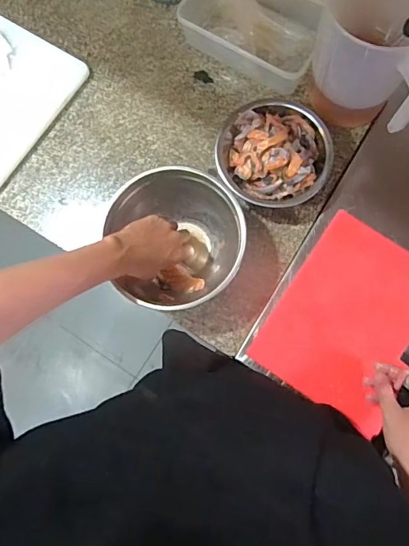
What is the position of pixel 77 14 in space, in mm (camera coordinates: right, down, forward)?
(-255, -522, 828)

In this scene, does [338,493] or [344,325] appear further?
[344,325]

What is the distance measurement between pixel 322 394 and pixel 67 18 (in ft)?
2.773

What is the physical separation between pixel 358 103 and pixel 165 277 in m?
0.419

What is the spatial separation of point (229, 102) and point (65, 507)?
67.7 centimetres

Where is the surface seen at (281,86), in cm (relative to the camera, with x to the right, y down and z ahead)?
(14.3, -34.6, 74.7)

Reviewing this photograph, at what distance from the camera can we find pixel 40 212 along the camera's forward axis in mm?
770

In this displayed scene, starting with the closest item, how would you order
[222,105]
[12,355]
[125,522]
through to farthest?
[125,522]
[222,105]
[12,355]

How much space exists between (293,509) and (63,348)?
56.64 inches

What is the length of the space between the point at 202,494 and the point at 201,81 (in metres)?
0.686

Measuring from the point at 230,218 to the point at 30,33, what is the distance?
0.571 meters

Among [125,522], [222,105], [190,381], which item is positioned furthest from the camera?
[222,105]

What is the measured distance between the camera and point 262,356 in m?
0.688

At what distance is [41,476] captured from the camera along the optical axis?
0.299m

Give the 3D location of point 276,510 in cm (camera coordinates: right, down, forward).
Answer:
(5.8, 18.2, 35.4)

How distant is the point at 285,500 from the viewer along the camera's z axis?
14.40 inches

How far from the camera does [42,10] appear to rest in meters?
0.833

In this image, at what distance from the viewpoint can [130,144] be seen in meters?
0.770

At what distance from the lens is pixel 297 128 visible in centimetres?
68.1

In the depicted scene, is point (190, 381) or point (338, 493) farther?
point (190, 381)

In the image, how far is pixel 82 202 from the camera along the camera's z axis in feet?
2.502

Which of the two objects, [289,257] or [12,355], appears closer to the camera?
[289,257]

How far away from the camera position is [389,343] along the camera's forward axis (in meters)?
0.655
